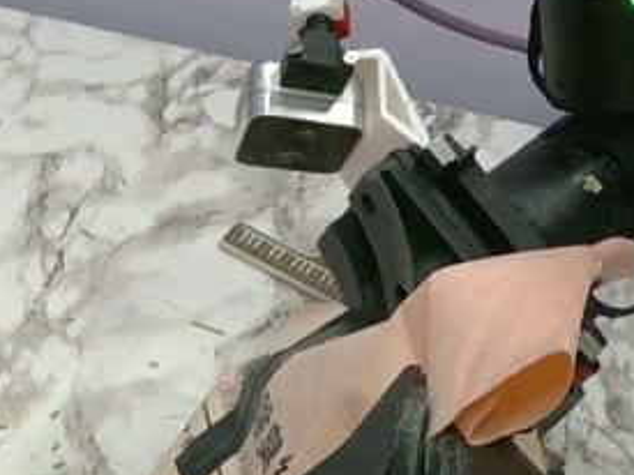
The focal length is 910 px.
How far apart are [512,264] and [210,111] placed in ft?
1.765

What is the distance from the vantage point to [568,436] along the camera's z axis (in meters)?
0.454

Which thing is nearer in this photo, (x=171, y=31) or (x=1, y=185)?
(x=1, y=185)

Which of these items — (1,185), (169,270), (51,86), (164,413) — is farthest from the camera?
(51,86)

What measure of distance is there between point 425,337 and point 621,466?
0.339 meters

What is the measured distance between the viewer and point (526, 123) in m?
0.741

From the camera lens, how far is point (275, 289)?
523mm

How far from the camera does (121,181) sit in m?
0.591

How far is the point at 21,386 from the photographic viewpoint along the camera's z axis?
0.453m

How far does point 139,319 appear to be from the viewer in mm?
495

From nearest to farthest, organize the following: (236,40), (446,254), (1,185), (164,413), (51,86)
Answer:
(446,254) < (164,413) < (1,185) < (51,86) < (236,40)

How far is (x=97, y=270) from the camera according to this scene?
20.56 inches

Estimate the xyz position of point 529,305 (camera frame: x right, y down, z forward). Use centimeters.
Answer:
(3.2, 1.0, 13.4)

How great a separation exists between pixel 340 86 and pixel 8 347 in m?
0.242

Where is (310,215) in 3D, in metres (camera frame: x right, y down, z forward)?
(-0.003, -0.013, 0.582)

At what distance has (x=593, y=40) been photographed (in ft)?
0.982

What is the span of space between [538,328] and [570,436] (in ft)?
1.154

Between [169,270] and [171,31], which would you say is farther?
[171,31]

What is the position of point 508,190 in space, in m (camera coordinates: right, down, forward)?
(0.068, -0.017, 0.315)

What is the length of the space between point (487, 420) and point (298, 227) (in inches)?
17.94

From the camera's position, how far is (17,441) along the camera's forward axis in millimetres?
427

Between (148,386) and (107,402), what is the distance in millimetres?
21

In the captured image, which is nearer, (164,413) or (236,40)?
(164,413)
